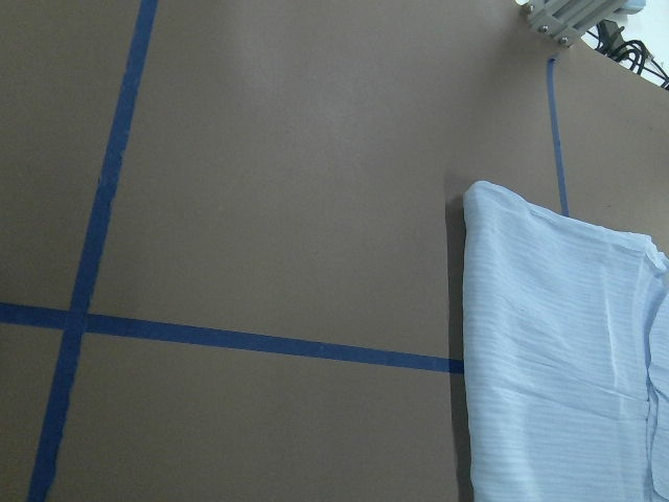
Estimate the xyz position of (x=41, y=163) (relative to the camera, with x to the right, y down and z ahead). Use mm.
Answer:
(-161, -49, 265)

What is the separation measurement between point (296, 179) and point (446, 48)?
0.747ft

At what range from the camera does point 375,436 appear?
1.022 feet

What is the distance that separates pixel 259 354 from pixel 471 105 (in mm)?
308

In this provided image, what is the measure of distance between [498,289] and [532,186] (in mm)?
124

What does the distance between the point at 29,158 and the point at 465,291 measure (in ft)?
0.994

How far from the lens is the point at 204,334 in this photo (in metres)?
0.280

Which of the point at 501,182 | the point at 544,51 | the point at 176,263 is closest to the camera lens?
the point at 176,263

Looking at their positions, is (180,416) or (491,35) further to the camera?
(491,35)

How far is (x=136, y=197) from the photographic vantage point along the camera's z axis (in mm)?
284

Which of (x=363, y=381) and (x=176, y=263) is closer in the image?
(x=176, y=263)

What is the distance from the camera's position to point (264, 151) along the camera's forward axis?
33.4 centimetres

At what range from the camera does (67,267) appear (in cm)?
25.7

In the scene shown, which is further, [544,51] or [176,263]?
[544,51]

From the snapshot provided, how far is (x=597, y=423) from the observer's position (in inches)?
15.86

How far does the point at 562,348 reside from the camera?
1.349ft

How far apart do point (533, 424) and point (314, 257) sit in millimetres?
212

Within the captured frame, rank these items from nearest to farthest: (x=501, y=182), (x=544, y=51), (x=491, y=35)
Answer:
1. (x=501, y=182)
2. (x=491, y=35)
3. (x=544, y=51)

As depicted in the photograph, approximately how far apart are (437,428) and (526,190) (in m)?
0.239

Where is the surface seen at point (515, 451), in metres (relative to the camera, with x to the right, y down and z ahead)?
(0.129, 0.140, 0.346)

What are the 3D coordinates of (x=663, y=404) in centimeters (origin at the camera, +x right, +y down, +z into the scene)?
(30.7, 14.0, 45.1)

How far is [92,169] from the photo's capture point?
0.277 m

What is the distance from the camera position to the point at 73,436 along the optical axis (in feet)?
0.778
